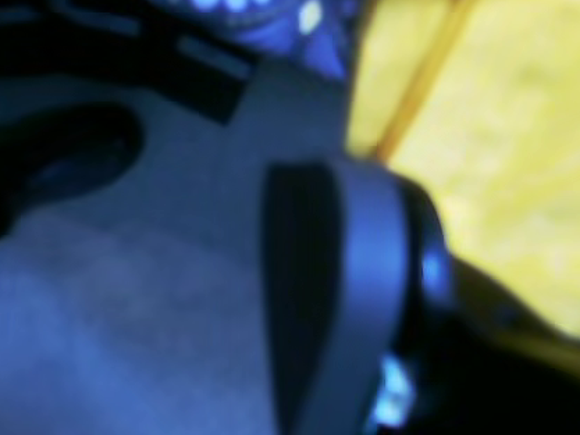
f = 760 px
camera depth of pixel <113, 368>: 110.6 centimetres
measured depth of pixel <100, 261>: 103.8 centimetres
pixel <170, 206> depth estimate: 99.4 centimetres
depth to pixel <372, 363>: 8.5 centimetres
